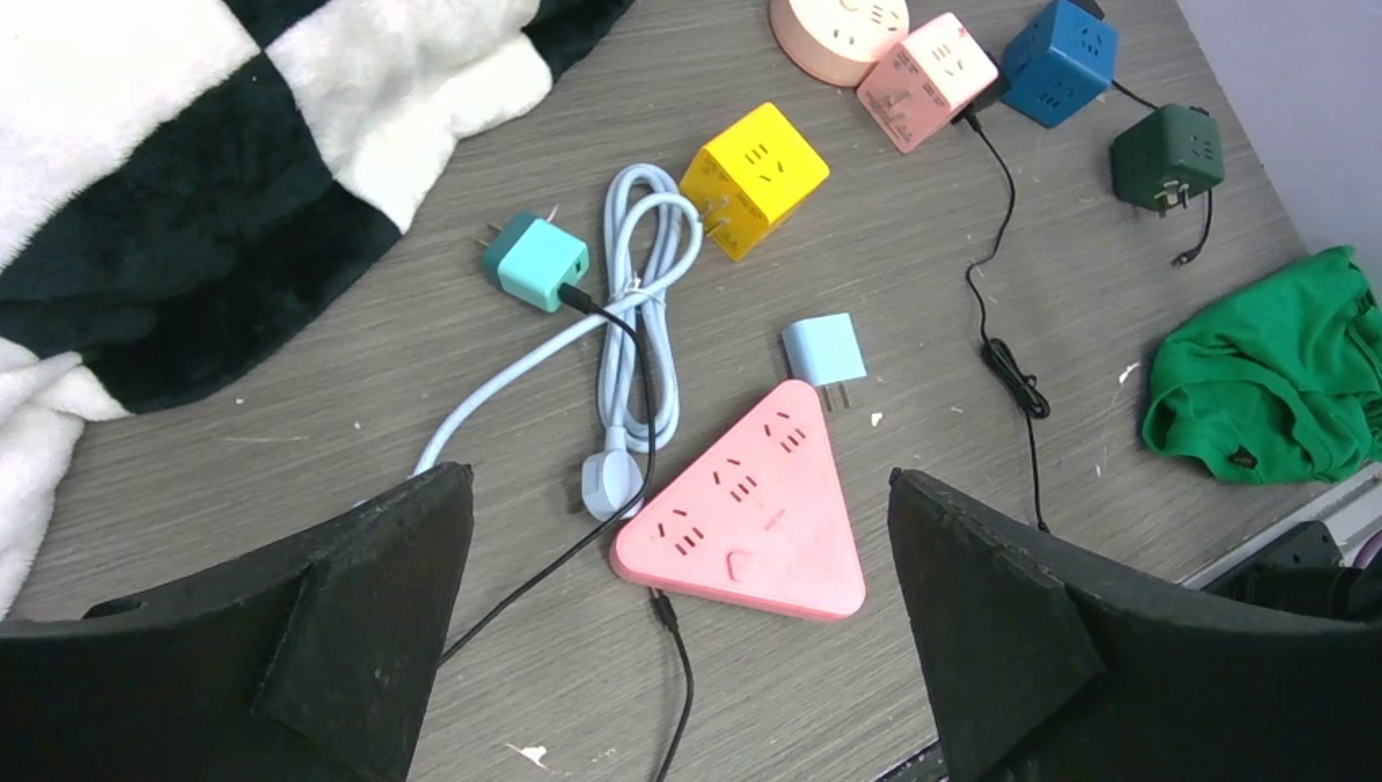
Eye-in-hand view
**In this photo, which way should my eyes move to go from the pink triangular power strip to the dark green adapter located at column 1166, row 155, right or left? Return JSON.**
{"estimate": "right"}

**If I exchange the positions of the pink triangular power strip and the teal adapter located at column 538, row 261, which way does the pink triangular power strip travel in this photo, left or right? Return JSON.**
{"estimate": "left"}

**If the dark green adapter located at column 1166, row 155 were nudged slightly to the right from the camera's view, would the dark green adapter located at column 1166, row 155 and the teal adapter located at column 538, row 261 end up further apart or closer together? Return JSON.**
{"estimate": "further apart"}

